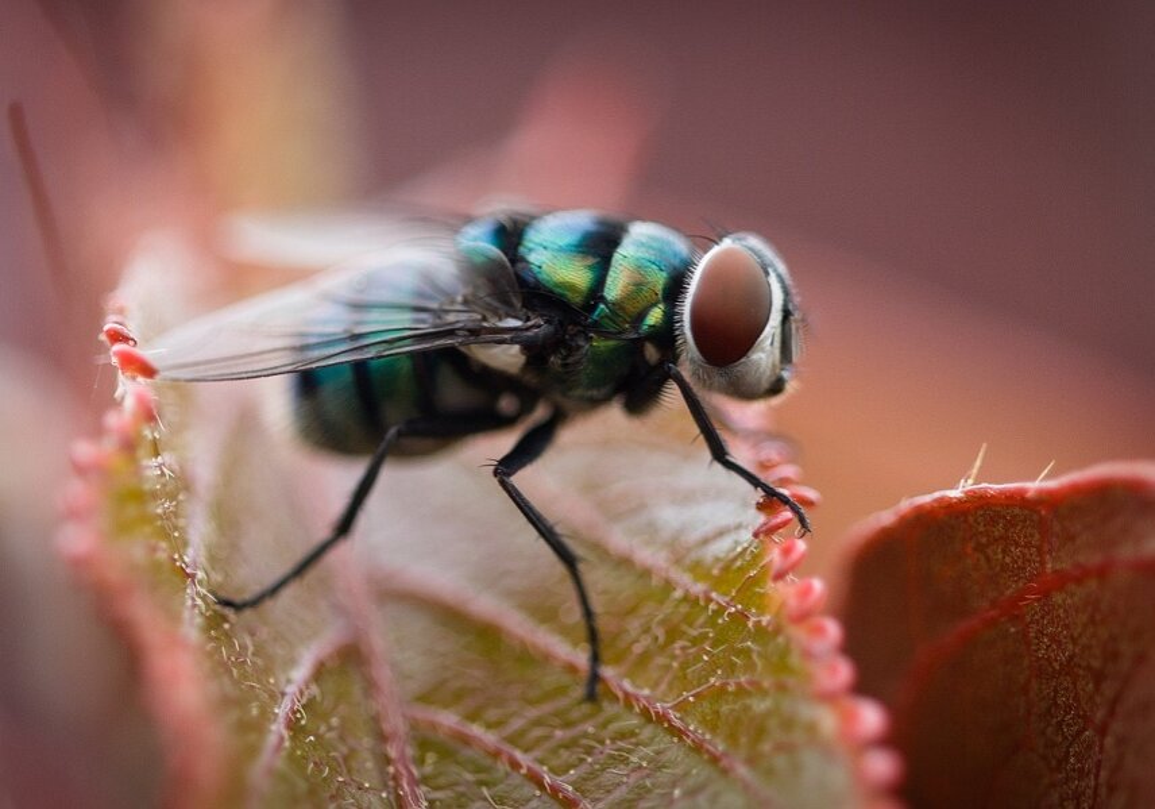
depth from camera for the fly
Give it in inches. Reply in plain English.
1.2 inches from the camera.

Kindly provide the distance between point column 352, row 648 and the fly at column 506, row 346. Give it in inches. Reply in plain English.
Roughly 0.2 inches in a straight line.

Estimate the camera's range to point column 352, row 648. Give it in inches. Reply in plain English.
It's 1.1 inches away.

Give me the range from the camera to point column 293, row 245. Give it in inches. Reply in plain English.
Depth: 1.4 inches.

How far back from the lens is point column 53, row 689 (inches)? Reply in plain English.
Its depth is about 1.2 inches.

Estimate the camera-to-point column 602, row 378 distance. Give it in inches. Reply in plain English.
About 1.2 inches from the camera.

